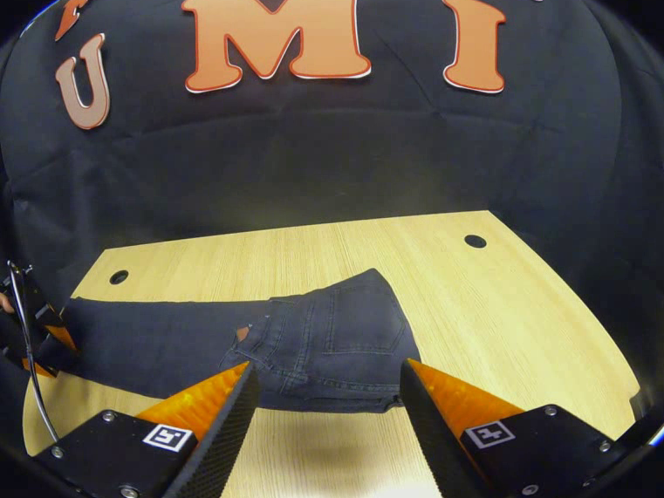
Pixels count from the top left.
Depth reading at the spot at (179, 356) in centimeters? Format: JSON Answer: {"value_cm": 35.9}
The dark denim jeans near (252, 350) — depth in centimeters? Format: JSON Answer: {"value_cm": 38.2}
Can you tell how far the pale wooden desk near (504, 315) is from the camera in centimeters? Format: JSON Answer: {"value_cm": 42.9}
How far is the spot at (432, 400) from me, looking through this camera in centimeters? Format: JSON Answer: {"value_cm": 10.0}
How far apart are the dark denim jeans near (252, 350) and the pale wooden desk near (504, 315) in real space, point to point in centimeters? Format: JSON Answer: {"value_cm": 44.0}
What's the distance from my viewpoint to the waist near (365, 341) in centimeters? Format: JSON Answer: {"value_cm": 37.4}
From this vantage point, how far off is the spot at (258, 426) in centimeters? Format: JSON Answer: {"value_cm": 27.6}
